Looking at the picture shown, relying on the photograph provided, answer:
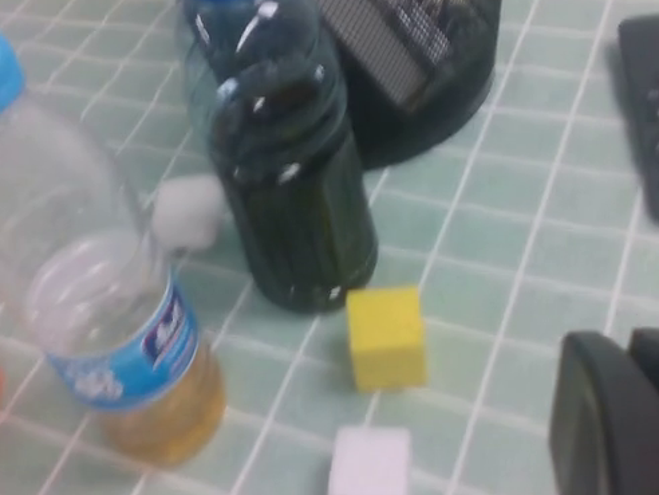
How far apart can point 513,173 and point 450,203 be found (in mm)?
43

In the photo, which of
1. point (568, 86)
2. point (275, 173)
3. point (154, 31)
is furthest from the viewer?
point (154, 31)

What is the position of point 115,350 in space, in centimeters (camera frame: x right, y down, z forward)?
(-8.8, 4.2, 33.2)

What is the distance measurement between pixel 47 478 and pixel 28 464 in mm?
16

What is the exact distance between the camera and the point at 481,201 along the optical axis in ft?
1.633

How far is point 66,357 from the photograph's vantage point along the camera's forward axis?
330 mm

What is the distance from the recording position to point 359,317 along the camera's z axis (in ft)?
1.364

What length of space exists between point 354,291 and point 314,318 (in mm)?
31

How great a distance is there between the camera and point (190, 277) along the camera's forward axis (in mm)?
512

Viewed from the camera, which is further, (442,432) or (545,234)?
(545,234)

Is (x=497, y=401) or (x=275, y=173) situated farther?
(x=497, y=401)

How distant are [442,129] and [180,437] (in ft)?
0.849

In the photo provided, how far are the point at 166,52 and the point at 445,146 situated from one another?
0.899 feet

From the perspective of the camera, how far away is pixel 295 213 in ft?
1.289

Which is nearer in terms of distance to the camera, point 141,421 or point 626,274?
point 141,421

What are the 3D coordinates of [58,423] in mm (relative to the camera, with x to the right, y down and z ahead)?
(-154, 99, 460)

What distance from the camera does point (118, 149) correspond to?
0.613 meters

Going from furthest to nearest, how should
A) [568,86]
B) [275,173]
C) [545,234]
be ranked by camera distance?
[568,86]
[545,234]
[275,173]

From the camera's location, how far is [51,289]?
30.4 cm

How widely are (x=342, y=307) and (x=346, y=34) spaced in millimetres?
153

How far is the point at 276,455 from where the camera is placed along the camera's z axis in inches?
16.50

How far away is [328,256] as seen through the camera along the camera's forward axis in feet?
1.392

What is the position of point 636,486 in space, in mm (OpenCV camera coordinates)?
(29, 23, 78)
